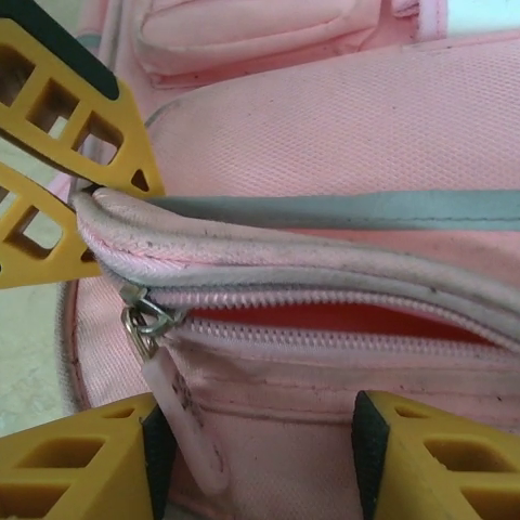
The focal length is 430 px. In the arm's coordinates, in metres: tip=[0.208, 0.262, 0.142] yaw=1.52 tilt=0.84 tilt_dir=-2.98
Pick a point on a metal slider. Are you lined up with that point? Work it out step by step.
Metal slider: pixel (143, 322)
Where the gripper would land, going straight down: (274, 419)
Gap right in the image ≈ -0.024 m
Gap up in the image ≈ 0.020 m
Image right, in the arm's axes = (cos(yaw), sin(yaw)) = (cos(1.52), sin(1.52)) = (0.051, 0.999)
Image up, in the arm's axes = (-sin(yaw), cos(yaw)) = (-0.999, 0.051)
Move = gap right · image right + gap up · image up = -0.024 · (0.051, 0.999) + 0.020 · (-0.999, 0.051) = (-0.021, -0.023) m
New position = tip + move = (0.208, 0.262) + (-0.021, -0.023) = (0.187, 0.239) m
Distance to move = √((-0.021)² + (-0.023)²) = 0.031 m
Lined up (within 0.02 m)? 0.031 ≥ 0.02, so no
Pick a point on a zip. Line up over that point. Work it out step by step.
Zip: pixel (186, 424)
Where the gripper would land, going straight down: (274, 419)
Gap right in the image ≈ -0.013 m
Gap up in the image ≈ -0.001 m
Image right, in the arm's axes = (cos(yaw), sin(yaw)) = (cos(1.52), sin(1.52)) = (0.051, 0.999)
Image up, in the arm's axes = (-sin(yaw), cos(yaw)) = (-0.999, 0.051)
Move = gap right · image right + gap up · image up = -0.013 · (0.051, 0.999) + (-0.001) · (-0.999, 0.051) = (0.000, -0.013) m
New position = tip + move = (0.208, 0.262) + (0.000, -0.013) = (0.208, 0.249) m
Distance to move = √(0.000² + (-0.013)²) = 0.013 m
Lined up before moving (within 0.02 m)? 0.013 < 0.02, so yes
